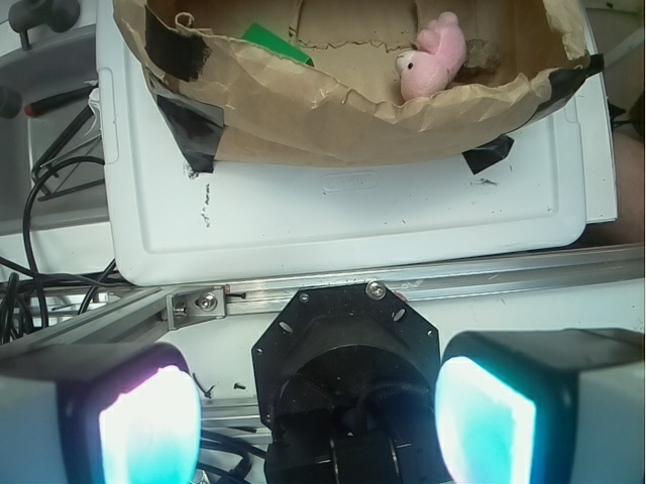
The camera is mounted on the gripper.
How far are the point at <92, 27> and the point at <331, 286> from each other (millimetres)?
324 mm.
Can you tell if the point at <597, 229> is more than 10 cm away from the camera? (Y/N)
Y.
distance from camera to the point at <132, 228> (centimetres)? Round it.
28 cm.
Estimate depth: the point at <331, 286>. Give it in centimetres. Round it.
27 cm.
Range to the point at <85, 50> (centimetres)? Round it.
30 cm.
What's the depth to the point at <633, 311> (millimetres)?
281 mm.
